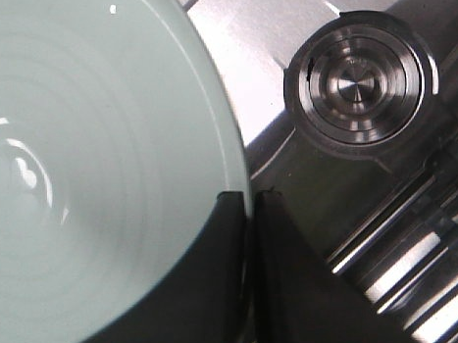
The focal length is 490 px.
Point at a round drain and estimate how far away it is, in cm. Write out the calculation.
Position in the image: (357, 81)
Edge pixels: (306, 133), (410, 30)
Size in pixels = sqrt((410 - 306)**2 + (133 - 30)**2) = 146 px
Real size ~ 13.2 cm
Distance from the camera = focal length * real size / size in pixels = 490 * 13.2 / 146 = 44.3 cm
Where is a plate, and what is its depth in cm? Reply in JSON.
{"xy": [89, 141], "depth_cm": 16.4}
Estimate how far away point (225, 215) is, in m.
0.101
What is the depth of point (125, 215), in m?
0.162
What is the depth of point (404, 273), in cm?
38.1
